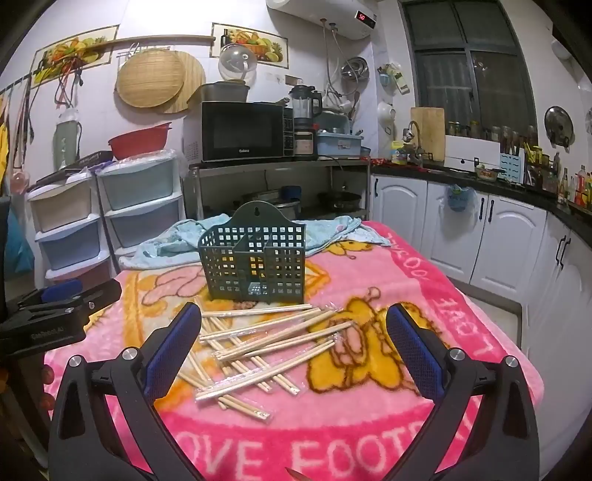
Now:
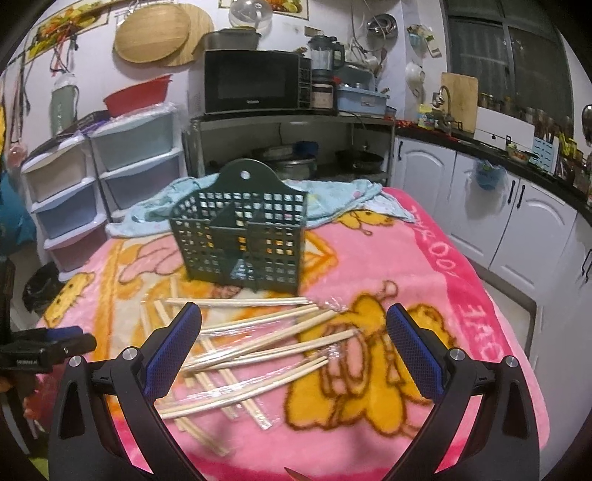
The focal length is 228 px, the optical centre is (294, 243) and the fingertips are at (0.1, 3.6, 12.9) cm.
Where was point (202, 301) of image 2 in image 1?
[226, 312]
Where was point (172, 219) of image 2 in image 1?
[200, 247]
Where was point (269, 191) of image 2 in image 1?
[276, 225]
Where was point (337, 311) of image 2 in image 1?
[335, 311]
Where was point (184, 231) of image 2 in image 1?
[210, 257]
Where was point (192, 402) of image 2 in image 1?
[230, 382]
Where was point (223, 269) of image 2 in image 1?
[242, 287]
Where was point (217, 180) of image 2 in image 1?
[232, 217]
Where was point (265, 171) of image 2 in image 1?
[271, 208]
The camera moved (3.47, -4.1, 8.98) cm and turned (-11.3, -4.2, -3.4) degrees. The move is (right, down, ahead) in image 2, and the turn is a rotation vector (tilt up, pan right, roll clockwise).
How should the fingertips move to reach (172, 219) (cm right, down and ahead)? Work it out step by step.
Match in image 1: (200, 247)
Lens distortion: too large to triangulate
Depth by eye ≈ 26.7 cm
Right of the camera ≈ -16.0 cm
Down from the camera ≈ -3.0 cm
From the fingertips = (right, down, depth) − fingertips = (-16.0, -3.0, 26.7) − (0.1, 3.6, 12.9) = (-16.1, -6.6, 13.8) cm
If I closed now, would that point be between the fingertips? no
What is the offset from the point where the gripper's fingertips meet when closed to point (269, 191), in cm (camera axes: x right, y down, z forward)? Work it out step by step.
Match in image 1: (276, 225)
Lens distortion: small
With the camera's turn undone = (276, 225) rotated by (11.3, 4.2, 3.4) degrees = (295, 178)
Shift in x = 295 − 269 = 26 px
Pixels from centre = 295 − 294 = 1 px
Depth = (focal length × move right − pixels from centre × move ahead) / shift = (228 × 3.47 − 1 × 8.98) / 26 = (791.16 − 8.98) / 26 = 782.18 / 26 = 30.1 cm
Right of the camera = (x − centre x) × depth / focal length = (269 − 294) × 30.1 / 228 = -3.3 cm
Down from the camera = (y − centre y) × depth / focal length = (191 − 243) × 30.1 / 228 = -6.9 cm
From the fingertips = (right, down, depth) − fingertips = (-3.3, -6.9, 30.1) − (0.1, 3.6, 12.9) = (-3.4, -10.5, 17.2) cm
If I closed now, would that point be between the fingertips? no
